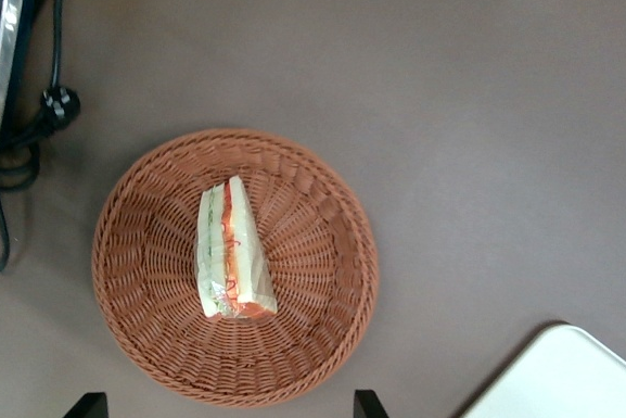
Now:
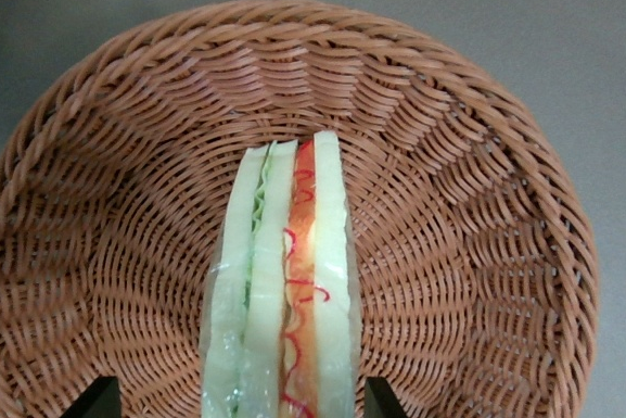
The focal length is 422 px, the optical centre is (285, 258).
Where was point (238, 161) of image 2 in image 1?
[200, 198]
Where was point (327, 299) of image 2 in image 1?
[239, 244]
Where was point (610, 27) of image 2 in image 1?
[355, 96]
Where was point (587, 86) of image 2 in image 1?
[355, 123]
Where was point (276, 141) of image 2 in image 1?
[215, 185]
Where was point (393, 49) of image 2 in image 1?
[248, 140]
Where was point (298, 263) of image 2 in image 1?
[228, 234]
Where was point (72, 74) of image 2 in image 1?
[123, 179]
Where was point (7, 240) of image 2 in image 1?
[106, 258]
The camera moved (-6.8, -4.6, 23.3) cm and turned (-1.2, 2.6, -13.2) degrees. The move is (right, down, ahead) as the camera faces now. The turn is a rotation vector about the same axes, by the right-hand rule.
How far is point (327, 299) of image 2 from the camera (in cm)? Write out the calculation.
Same point in image 1: (239, 244)
Lens distortion: small
Corrected for the turn = (239, 244) rotated by (1.2, -2.6, 13.2) degrees = (225, 223)
Shift in x = 225 - 327 = -102 px
Pixels from centre = 225 - 285 = -60 px
Depth = (focal length * move right - pixels from centre * move ahead) / shift = (422 * (-6.8) - (-60) * 23.3) / (-102) = (-2869.6 - (-1398)) / (-102) = -1471.6 / (-102) = 14.4 cm
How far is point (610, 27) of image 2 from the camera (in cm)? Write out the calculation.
Same point in image 1: (355, 96)
Lens distortion: small
Corrected for the turn = (355, 96) rotated by (1.2, -2.6, 13.2) degrees = (372, 105)
Shift in x = 372 - 610 = -238 px
Pixels from centre = 372 - 285 = 87 px
Depth = (focal length * move right - pixels from centre * move ahead) / shift = (422 * (-6.8) - 87 * 23.3) / (-238) = (-2869.6 - 2027.1) / (-238) = -4896.7 / (-238) = 20.6 cm
